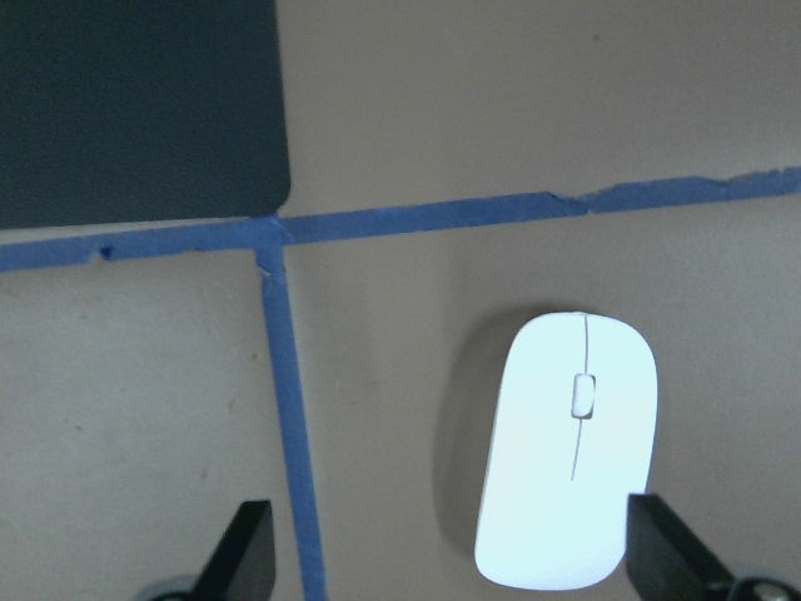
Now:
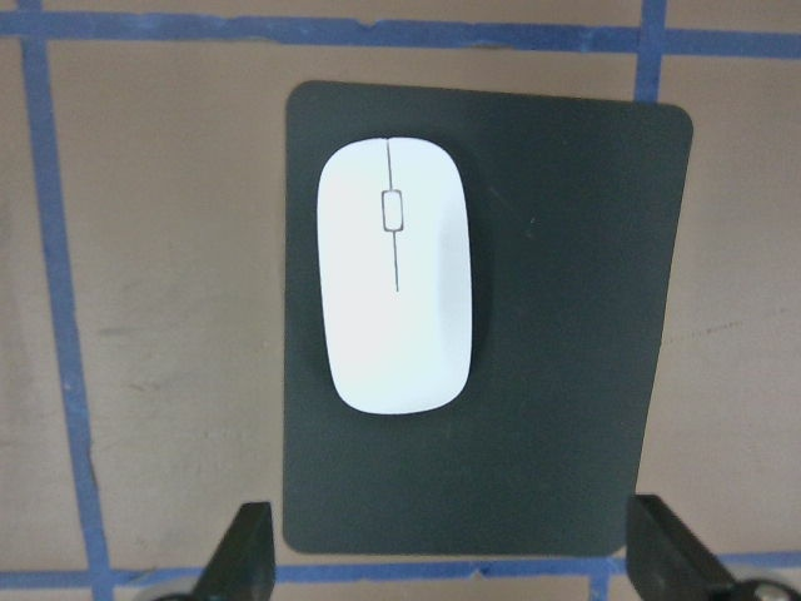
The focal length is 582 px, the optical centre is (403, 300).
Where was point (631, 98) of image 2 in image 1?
out of view
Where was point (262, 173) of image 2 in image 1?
out of view
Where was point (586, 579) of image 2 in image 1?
[243, 251]
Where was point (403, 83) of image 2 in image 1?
out of view
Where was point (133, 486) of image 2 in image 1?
out of view
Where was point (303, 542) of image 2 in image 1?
out of view
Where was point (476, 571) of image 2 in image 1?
[87, 249]
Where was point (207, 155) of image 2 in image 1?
out of view
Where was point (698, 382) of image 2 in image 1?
out of view
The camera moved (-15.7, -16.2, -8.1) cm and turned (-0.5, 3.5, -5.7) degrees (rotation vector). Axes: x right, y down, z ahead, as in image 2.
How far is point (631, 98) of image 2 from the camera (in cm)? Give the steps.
Match in image 1: out of view, so can't triangulate
Depth by eye: about 23.1 cm
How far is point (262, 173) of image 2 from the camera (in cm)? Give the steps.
Match in image 1: out of view, so can't triangulate
Depth by eye: about 23.1 cm
